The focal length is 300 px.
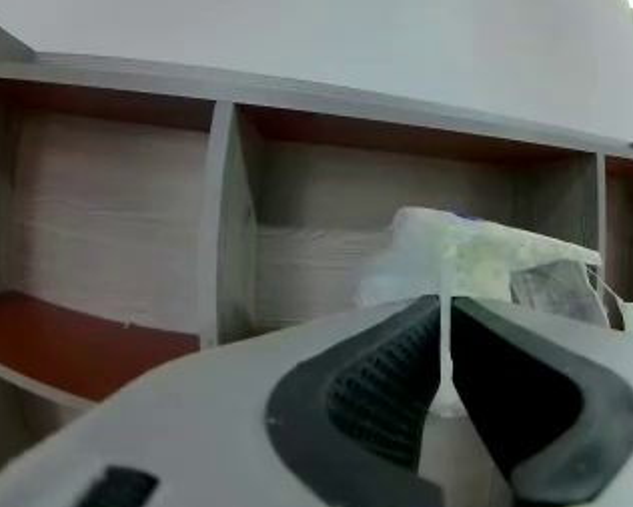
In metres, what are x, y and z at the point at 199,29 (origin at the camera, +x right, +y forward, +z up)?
(-0.145, 0.280, 0.220)

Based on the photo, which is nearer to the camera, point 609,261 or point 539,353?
point 539,353

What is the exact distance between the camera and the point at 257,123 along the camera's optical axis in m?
0.23

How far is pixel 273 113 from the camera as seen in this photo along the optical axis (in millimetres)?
191

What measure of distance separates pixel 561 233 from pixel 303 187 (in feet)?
0.88

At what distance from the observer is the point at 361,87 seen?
0.29 meters

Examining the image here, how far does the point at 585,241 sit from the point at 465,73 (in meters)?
0.24

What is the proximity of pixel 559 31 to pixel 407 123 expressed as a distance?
1.268ft

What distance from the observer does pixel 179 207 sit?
12.44 inches

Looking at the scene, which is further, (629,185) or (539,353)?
(629,185)

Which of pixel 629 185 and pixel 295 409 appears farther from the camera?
pixel 629 185

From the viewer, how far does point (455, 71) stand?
282 mm

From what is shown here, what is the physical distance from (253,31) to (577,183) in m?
0.37

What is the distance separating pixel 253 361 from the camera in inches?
3.11

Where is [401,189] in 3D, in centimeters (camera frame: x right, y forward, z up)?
(8.8, 31.2, 6.6)

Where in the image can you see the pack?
(469, 251)

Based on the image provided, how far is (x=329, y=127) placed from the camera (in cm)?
21.2

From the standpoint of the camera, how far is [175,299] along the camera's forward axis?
0.33m
